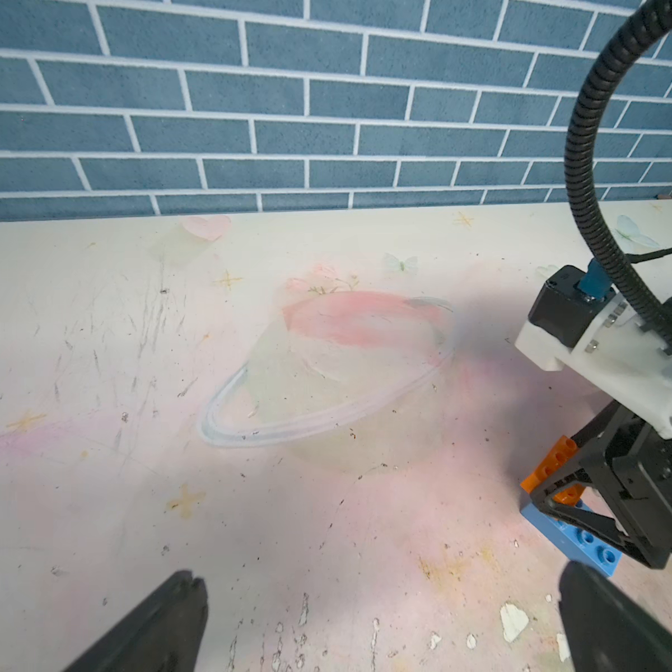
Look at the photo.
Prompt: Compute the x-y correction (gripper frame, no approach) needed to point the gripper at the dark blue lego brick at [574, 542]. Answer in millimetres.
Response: Shift 122 mm to the right and 116 mm down.

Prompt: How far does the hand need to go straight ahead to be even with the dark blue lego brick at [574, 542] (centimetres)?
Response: Around 10.1 cm to go.

